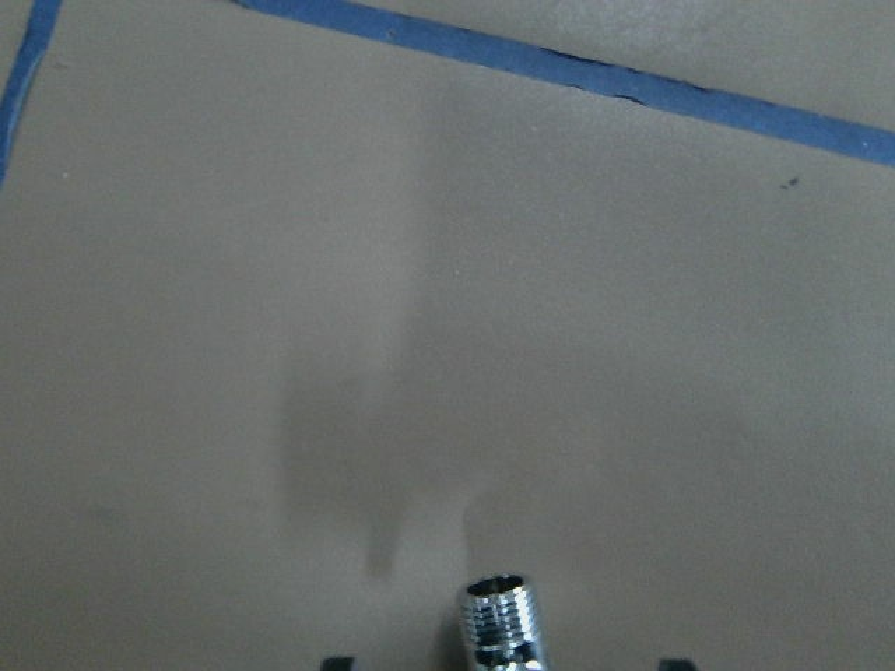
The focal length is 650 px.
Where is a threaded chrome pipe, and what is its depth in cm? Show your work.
Position in the image: (498, 607)
Edges: (465, 632), (539, 619)
Span in the image = √((539 - 465)² + (632 - 619)²) = 75 px
True span ≈ 1.9 cm
Distance = focal length × true span / span in the image = 650 × 1.9 / 75 = 16.5 cm
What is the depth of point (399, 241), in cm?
20.0
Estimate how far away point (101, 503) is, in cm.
20.2
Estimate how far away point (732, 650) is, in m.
0.188
